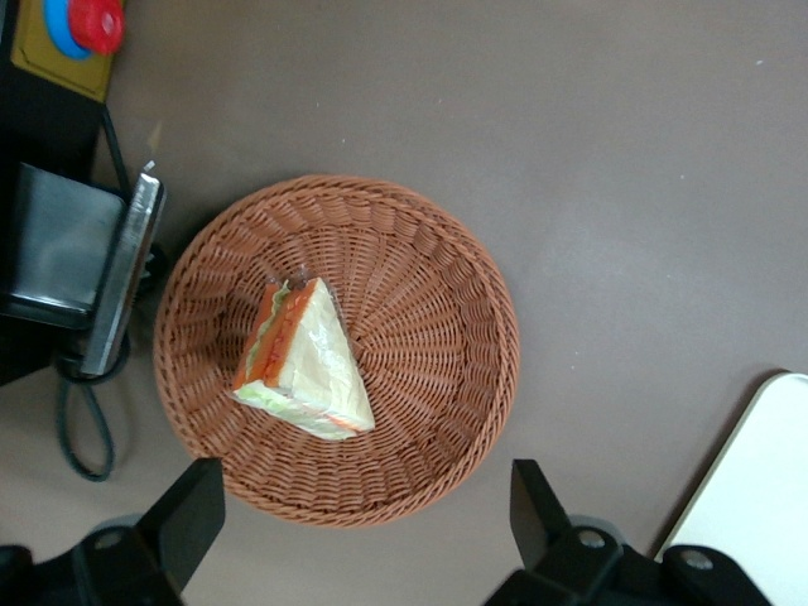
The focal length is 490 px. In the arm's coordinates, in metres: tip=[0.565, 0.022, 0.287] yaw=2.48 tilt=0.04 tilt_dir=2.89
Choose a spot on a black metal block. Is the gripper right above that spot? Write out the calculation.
Black metal block: at (70, 259)
Spot straight below the gripper: (379, 325)
Offset right in the picture ≈ -0.236 m
Offset up in the picture ≈ 0.061 m
Picture right, in the arm's axes = (cos(yaw), sin(yaw)) = (cos(2.48), sin(2.48)) = (-0.789, 0.614)
Picture up, in the arm's axes = (-sin(yaw), cos(yaw)) = (-0.614, -0.789)
Move = offset right * picture right + offset up * picture up = -0.236 * (-0.789, 0.614) + 0.061 * (-0.614, -0.789) = (0.149, -0.193) m
Target = tip + move = (0.565, 0.022) + (0.149, -0.193) = (0.714, -0.171) m
Distance to move = sqrt(0.149^2 + (-0.193)^2) = 0.244 m
Lined up (within 0.02 m)? 0.244 >= 0.02, so no
